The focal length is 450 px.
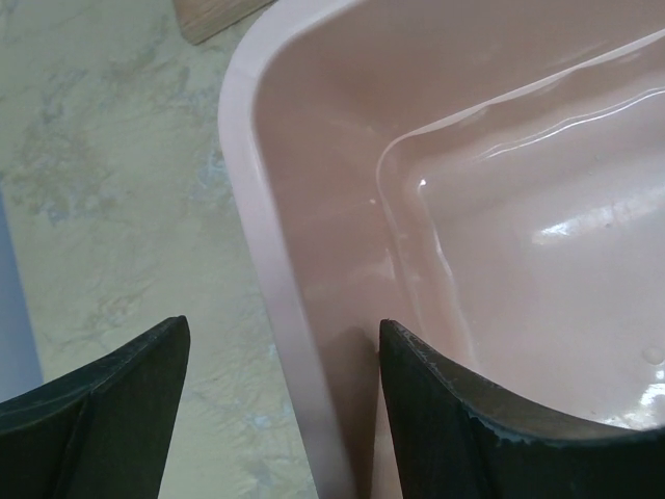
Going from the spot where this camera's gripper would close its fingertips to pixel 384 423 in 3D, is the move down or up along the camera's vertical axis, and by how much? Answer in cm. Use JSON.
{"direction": "down", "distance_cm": 3.6}

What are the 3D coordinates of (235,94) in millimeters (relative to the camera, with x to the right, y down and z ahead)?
(-32, -52, 147)

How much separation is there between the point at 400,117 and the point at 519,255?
94 mm

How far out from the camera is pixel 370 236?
0.212 meters

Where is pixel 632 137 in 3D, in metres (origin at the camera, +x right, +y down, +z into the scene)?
(0.144, -0.054, 0.223)

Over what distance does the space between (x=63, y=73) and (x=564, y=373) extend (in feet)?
1.300

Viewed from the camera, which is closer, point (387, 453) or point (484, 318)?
point (387, 453)

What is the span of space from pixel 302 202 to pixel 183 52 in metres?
0.199

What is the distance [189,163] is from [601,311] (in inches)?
10.02

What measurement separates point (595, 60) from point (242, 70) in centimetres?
17.1

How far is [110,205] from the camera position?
0.321m

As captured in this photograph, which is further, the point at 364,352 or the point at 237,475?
the point at 237,475

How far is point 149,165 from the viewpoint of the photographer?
0.308m

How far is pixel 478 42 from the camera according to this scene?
179mm

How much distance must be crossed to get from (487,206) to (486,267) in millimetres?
33

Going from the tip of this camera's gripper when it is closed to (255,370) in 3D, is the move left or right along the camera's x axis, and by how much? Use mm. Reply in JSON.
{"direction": "left", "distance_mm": 33}

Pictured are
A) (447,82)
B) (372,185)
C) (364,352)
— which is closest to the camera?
(364,352)

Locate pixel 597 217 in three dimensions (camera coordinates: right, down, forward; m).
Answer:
(0.131, -0.016, 0.228)

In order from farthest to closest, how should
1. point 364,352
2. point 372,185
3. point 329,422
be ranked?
point 372,185 → point 364,352 → point 329,422

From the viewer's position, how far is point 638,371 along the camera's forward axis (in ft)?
0.732

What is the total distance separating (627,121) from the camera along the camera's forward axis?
0.731 feet

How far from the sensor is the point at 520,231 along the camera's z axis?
0.239 meters

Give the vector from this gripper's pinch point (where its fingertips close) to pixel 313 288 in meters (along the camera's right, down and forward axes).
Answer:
(0.010, -0.012, 0.000)

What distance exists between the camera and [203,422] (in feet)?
0.975

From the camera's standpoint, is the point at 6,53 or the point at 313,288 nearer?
the point at 313,288

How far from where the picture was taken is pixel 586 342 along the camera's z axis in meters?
0.230

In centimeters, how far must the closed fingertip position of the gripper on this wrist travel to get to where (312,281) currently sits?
1.7
